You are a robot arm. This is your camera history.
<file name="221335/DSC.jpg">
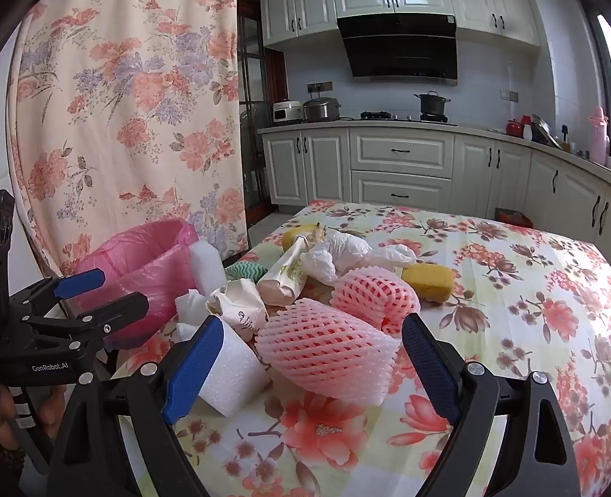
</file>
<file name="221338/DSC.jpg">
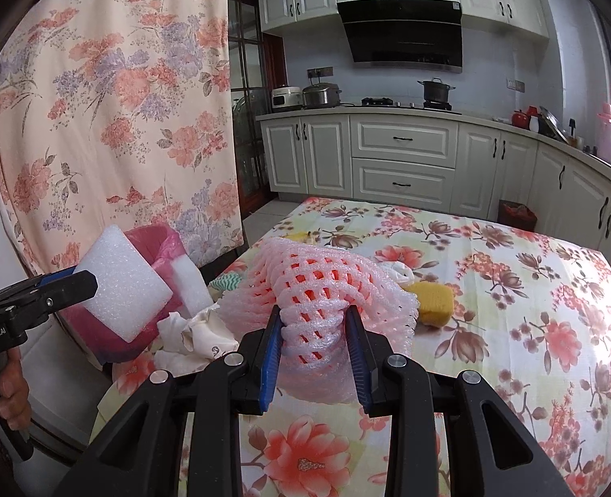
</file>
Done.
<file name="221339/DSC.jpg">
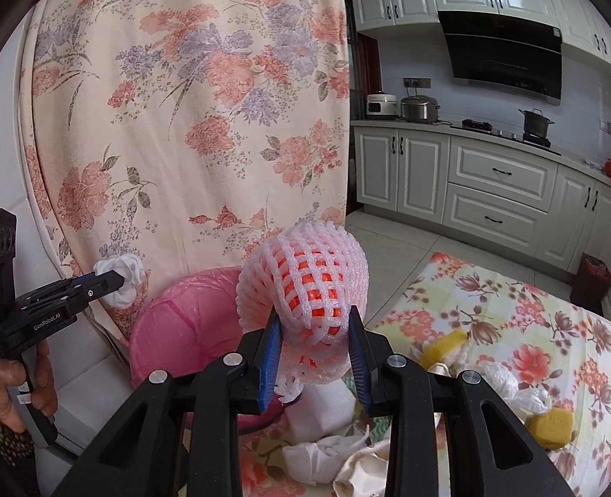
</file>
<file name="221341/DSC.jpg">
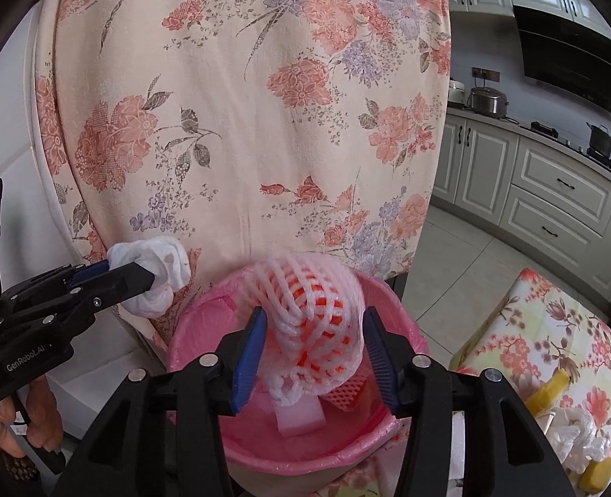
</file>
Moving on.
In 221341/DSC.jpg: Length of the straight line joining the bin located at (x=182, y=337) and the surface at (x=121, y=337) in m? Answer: approximately 0.140 meters
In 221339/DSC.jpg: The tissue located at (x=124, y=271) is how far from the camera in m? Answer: approximately 0.180 meters
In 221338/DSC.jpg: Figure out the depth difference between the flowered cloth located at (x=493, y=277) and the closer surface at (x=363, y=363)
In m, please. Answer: approximately 0.218 meters
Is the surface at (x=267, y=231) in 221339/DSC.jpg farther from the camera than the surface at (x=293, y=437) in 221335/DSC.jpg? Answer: yes
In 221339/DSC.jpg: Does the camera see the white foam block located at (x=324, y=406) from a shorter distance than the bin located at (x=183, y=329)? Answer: yes
